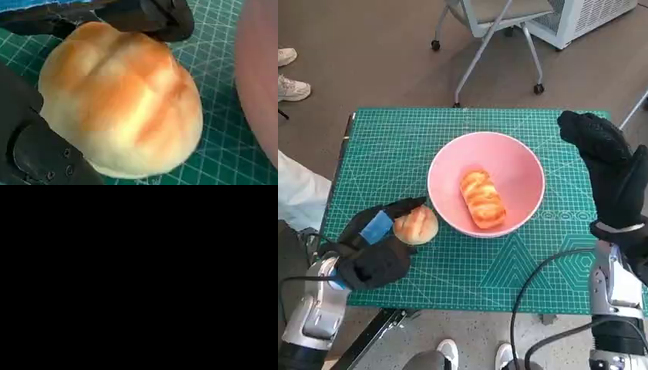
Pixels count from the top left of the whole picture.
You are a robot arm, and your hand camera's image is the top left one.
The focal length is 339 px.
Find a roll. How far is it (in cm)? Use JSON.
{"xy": [120, 100], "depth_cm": 13.6}
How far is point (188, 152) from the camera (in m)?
0.150
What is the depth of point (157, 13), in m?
0.126
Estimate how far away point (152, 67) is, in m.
0.149
